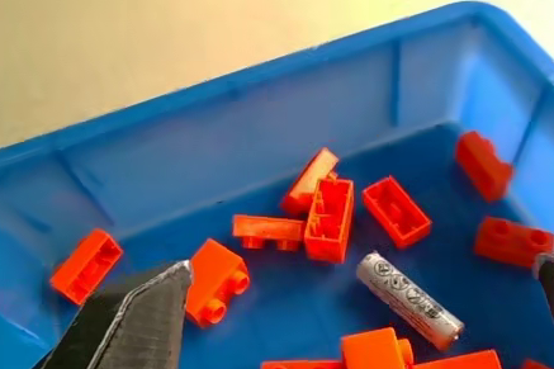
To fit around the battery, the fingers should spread 13 millimeters.
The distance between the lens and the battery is 189 millimeters.
